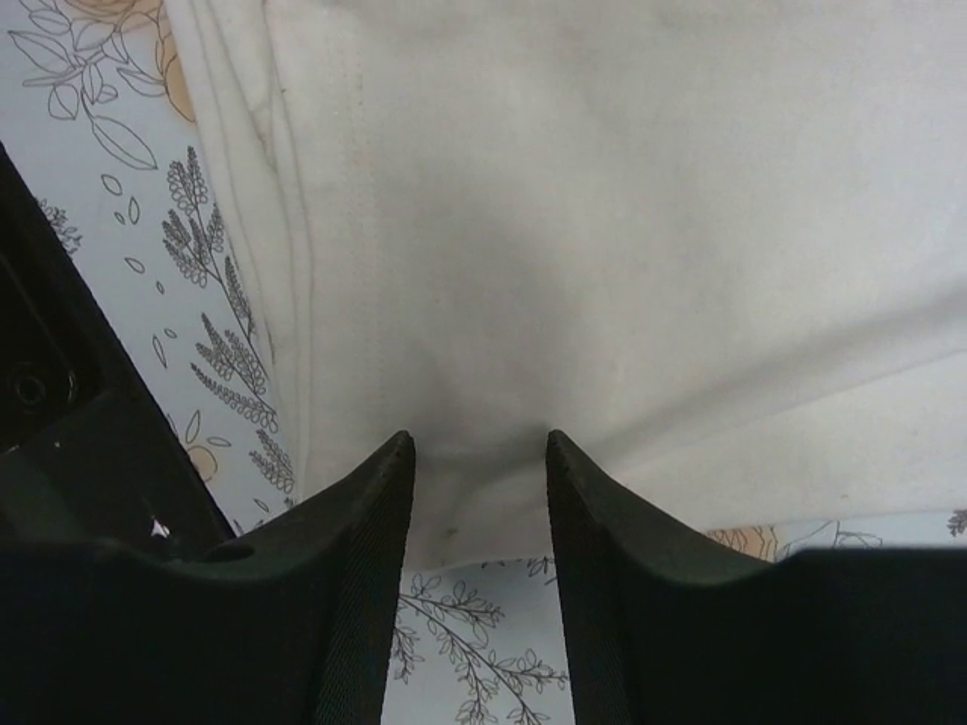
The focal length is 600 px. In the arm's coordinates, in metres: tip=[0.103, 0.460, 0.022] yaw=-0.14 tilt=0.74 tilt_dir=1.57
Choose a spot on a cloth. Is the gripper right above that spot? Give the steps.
Cloth: at (659, 230)
Spot straight below the gripper: (480, 441)
Offset right in the picture ≈ 0.043 m
Offset up in the picture ≈ 0.053 m
Picture right, in the arm's axes = (cos(yaw), sin(yaw)) = (cos(-0.14), sin(-0.14)) = (0.990, -0.140)
Picture up, in the arm's axes = (-sin(yaw), cos(yaw)) = (0.140, 0.990)
Move = offset right * picture right + offset up * picture up = 0.043 * (0.990, -0.140) + 0.053 * (0.140, 0.990) = (0.050, 0.046) m
New position = tip + move = (0.103, 0.460) + (0.050, 0.046) = (0.153, 0.506) m
Length of the move = sqrt(0.050^2 + 0.046^2) = 0.068 m
Lined up (within 0.02 m)? 0.068 >= 0.02, so no
